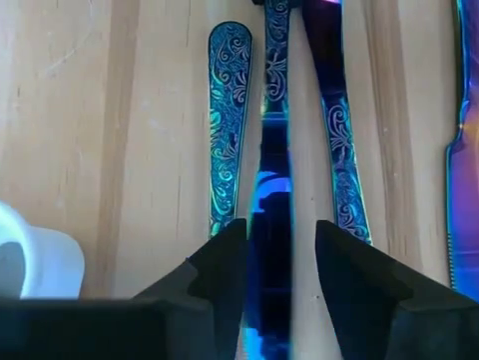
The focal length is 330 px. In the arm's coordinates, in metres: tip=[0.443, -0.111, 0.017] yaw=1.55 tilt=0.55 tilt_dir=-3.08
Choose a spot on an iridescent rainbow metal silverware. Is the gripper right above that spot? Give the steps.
Iridescent rainbow metal silverware: at (475, 249)
Where the gripper would land: (281, 235)
Gap right in the picture ≈ 0.077 m
Gap up in the picture ≈ -0.006 m
Picture right, in the arm's axes = (cos(yaw), sin(yaw)) = (cos(1.55), sin(1.55)) = (0.021, 1.000)
Picture up, in the arm's axes = (-sin(yaw), cos(yaw)) = (-1.000, 0.021)
Move = gap right × picture right + gap up × picture up = 0.077 × (0.021, 1.000) + (-0.006) × (-1.000, 0.021) = (0.008, 0.077) m
Goal = tip + move = (0.443, -0.111) + (0.008, 0.077) = (0.451, -0.034) m
Length of the move = √(0.008² + 0.077²) = 0.077 m
Lined up (within 0.02 m)? 0.077 ≥ 0.02, so no
